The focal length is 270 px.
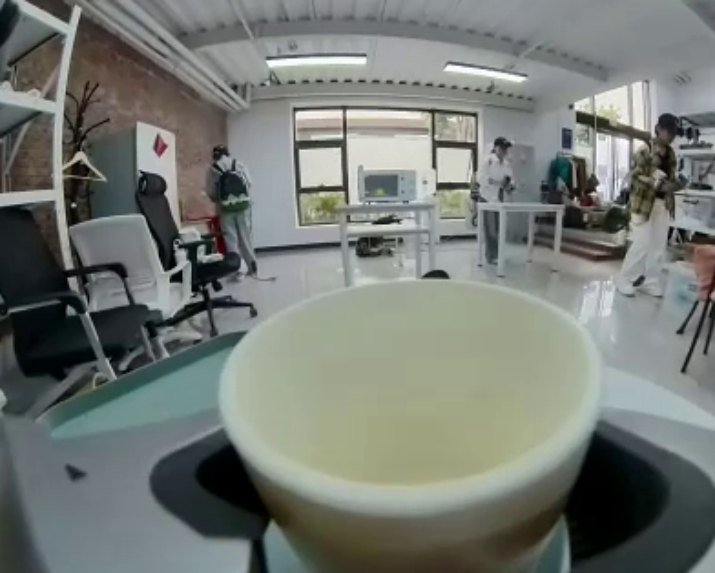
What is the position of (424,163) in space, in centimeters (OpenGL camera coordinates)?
(119.7, 233.2, -477.9)

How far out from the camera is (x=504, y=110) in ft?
13.836

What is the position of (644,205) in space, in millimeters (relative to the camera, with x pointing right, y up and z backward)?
(2389, 673, -1485)

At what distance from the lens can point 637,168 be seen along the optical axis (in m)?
1.480

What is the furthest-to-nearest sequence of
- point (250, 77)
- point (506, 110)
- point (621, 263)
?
point (506, 110), point (250, 77), point (621, 263)

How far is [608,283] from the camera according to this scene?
2.106m

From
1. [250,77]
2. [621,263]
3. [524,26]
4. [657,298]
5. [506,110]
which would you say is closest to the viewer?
[657,298]

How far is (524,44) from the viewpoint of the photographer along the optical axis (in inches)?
92.07

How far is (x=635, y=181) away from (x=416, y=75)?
12.141 feet

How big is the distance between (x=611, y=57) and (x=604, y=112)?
237.2 cm

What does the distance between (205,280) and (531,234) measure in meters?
3.459

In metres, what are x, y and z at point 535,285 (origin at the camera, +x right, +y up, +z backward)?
(1.730, -0.010, -2.339)

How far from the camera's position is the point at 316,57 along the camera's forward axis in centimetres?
266.4

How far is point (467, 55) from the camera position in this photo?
2894mm

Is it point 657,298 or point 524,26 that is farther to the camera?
point 524,26

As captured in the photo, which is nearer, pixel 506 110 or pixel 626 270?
pixel 626 270

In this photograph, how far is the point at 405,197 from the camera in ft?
6.891

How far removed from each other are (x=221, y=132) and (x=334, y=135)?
1.960m

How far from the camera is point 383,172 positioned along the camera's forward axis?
79.83 inches

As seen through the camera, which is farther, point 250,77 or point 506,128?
point 506,128

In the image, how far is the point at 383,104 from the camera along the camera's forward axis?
4402 mm

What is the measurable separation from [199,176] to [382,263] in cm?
288.5

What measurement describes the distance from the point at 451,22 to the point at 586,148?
4.159 metres
